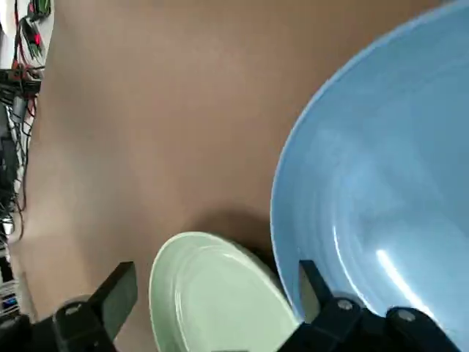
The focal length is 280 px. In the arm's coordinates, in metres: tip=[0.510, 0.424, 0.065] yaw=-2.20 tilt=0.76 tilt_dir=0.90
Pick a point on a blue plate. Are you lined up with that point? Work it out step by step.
Blue plate: at (370, 192)
Where the gripper would land, going straight down: (287, 246)
Gap right in the picture ≈ 0.056 m
Gap up in the picture ≈ 0.044 m
Picture right, in the arm's axes = (cos(yaw), sin(yaw)) = (cos(-2.20), sin(-2.20)) = (-0.589, -0.808)
Picture up, in the arm's axes = (-sin(yaw), cos(yaw)) = (0.808, -0.589)
Move = gap right × picture right + gap up × picture up = 0.056 × (-0.589, -0.808) + 0.044 × (0.808, -0.589) = (0.003, -0.071) m
New position = tip + move = (0.510, 0.424) + (0.003, -0.071) = (0.513, 0.353) m
Length of the move = √(0.003² + (-0.071)²) = 0.071 m
Lined up (within 0.02 m)? 0.071 ≥ 0.02, so no
